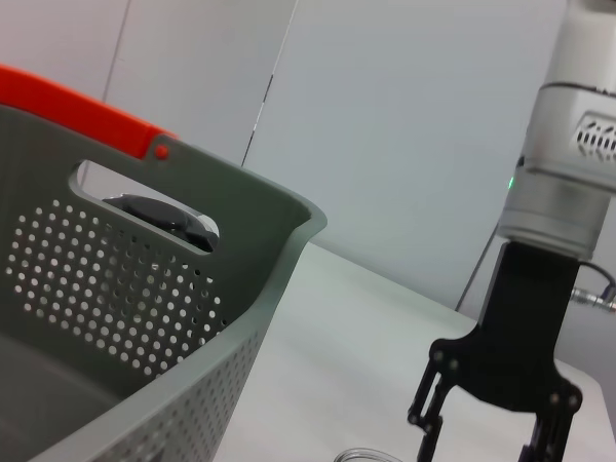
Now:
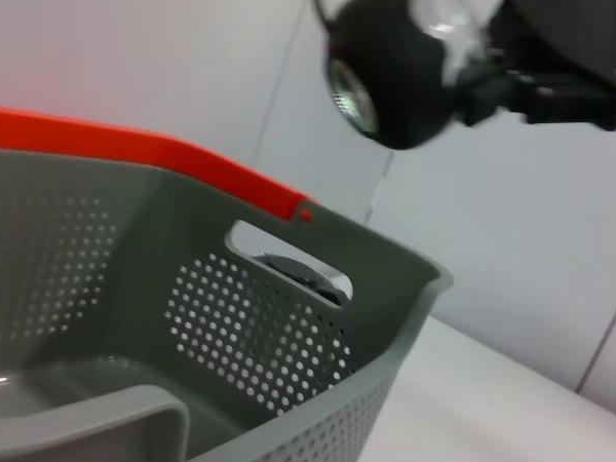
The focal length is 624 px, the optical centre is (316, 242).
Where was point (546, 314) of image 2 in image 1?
[427, 239]
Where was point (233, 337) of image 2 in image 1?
[88, 292]
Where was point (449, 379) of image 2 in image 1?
[333, 311]
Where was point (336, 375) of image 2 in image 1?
[206, 327]
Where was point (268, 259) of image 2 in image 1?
[126, 201]
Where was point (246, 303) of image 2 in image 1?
[100, 254]
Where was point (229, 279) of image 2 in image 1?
[78, 228]
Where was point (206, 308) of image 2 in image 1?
[54, 261]
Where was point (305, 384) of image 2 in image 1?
[173, 339]
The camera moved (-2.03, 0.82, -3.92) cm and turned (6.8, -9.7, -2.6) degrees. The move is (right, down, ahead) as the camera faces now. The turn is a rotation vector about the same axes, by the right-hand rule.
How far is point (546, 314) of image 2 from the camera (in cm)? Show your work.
Same point in image 1: (427, 239)
Lens distortion: small
Corrected for the turn = (427, 239) rotated by (-6.8, 9.7, 2.6) degrees = (540, 323)
Disparity in y = 323 - 314 = 9 px, too small to triangulate
Depth by eye: about 87.4 cm
